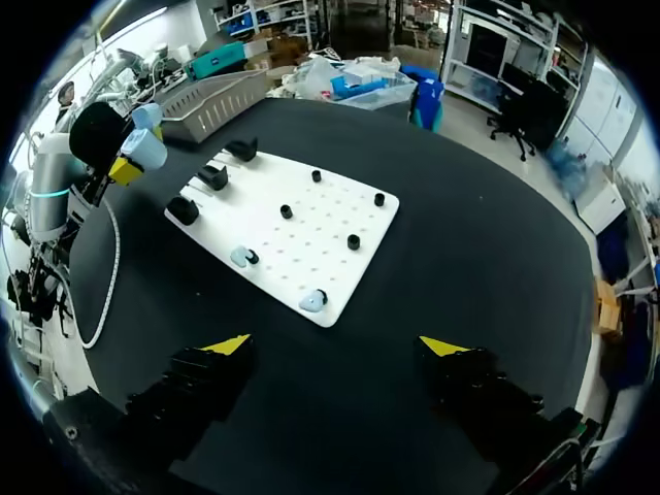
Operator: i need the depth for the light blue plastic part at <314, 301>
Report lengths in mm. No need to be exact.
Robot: 153 millimeters
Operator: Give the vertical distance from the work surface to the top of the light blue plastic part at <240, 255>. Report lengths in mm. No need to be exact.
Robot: 44 millimeters
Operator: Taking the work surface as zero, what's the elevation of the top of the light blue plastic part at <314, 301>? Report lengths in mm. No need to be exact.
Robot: 42 millimeters
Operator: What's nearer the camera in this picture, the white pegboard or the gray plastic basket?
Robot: the white pegboard
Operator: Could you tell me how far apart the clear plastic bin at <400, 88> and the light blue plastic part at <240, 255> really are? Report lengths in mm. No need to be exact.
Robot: 710 millimeters
